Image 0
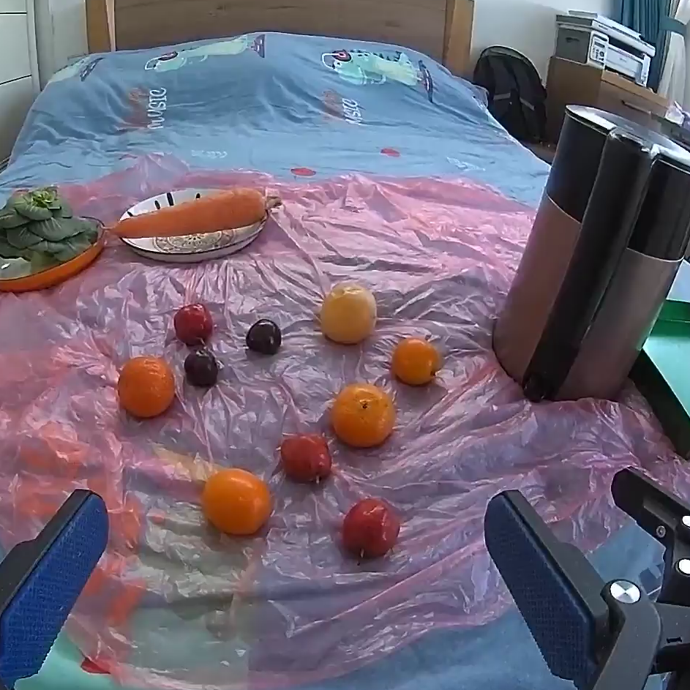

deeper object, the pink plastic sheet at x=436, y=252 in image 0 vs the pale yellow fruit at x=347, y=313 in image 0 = the pink plastic sheet
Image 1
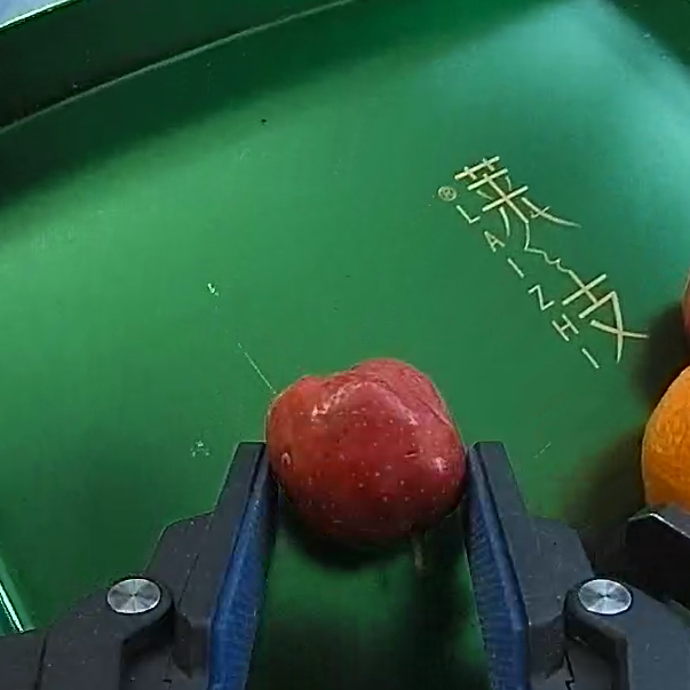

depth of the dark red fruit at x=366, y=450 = 10.3 cm
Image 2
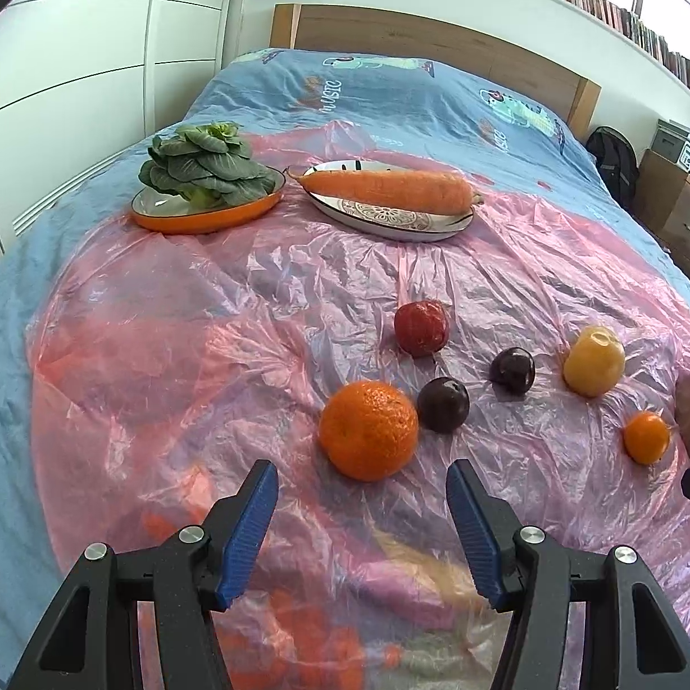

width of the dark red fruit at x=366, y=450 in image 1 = 2.9 cm
